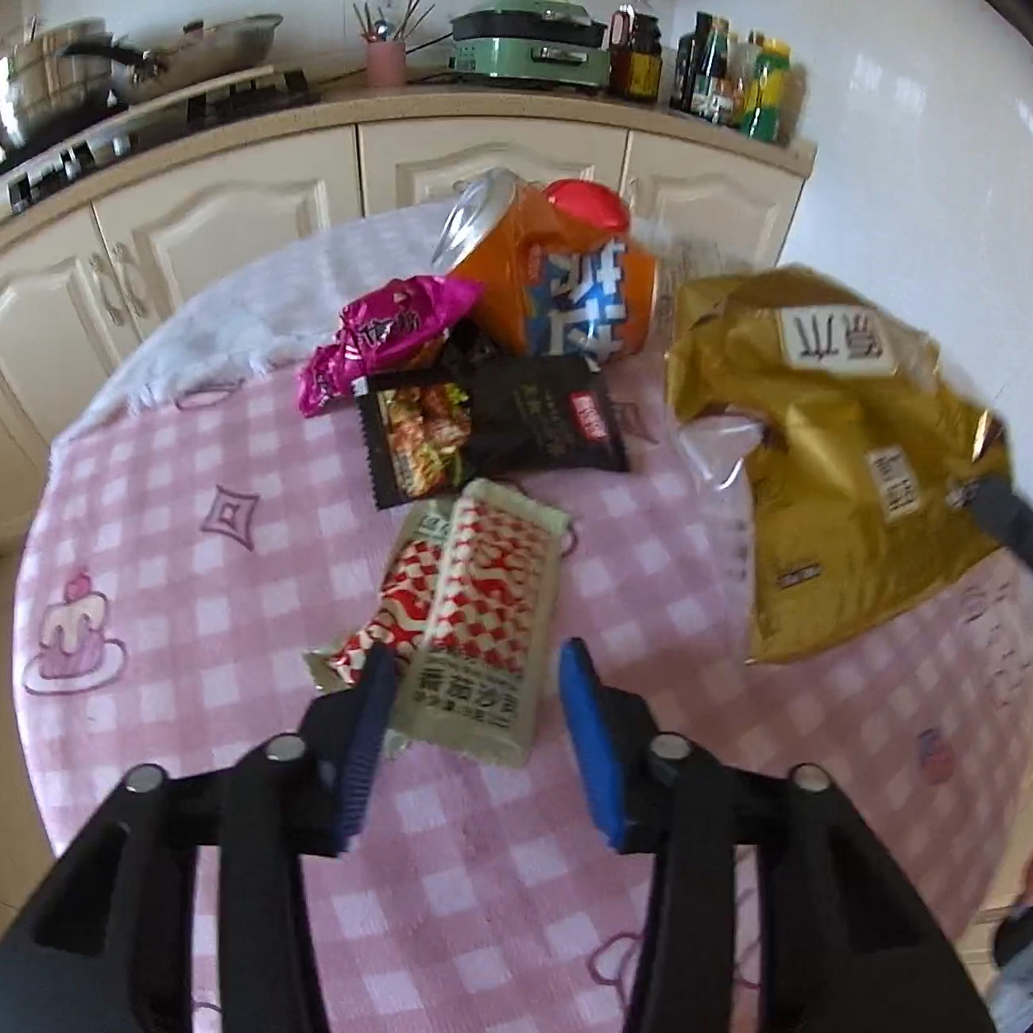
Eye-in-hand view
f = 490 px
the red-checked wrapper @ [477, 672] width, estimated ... 34 millimetres
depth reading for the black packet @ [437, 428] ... 164 millimetres
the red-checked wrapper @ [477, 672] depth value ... 121 millimetres
